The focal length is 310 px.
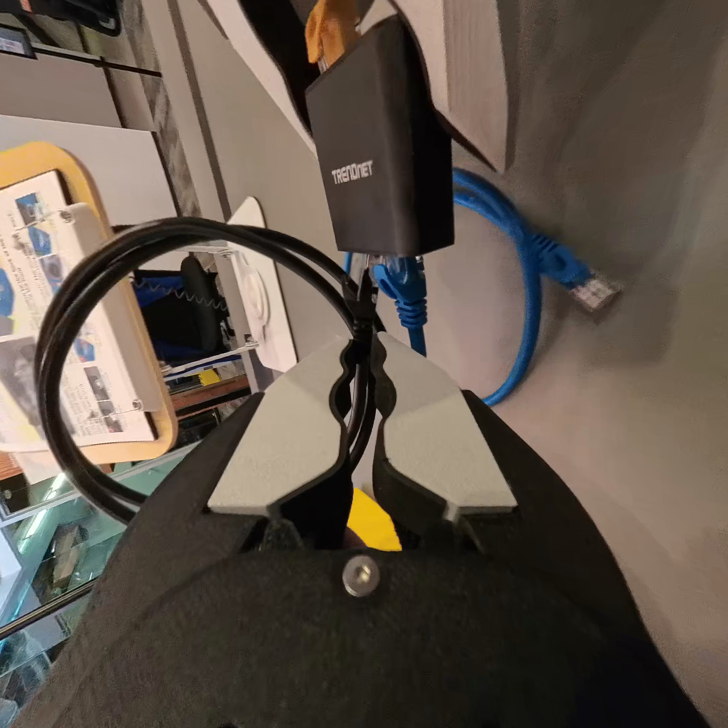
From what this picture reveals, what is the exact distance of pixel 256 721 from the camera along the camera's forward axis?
1.43 inches

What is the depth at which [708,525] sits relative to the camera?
116mm

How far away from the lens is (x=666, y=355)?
0.112m

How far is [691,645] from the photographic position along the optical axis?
0.131 meters

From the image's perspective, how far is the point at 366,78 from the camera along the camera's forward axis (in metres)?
0.076

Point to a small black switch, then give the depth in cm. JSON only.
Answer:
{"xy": [384, 165], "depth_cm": 8.3}

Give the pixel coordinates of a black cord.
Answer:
(360,315)

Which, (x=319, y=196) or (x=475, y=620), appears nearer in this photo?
(x=475, y=620)

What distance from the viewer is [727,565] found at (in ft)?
0.376

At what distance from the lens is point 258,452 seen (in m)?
0.075

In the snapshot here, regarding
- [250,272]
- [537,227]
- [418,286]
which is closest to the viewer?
[418,286]

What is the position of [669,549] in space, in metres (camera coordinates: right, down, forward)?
(0.128, 0.078, 0.128)

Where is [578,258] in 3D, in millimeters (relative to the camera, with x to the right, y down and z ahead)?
(88, -43, 125)

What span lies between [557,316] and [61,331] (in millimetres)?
197

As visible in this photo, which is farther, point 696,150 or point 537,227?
point 537,227

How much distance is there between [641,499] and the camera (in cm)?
13.1

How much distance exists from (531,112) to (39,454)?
596 mm

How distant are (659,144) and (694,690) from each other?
0.224 metres

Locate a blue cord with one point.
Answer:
(405, 291)

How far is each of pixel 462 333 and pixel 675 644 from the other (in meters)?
0.171
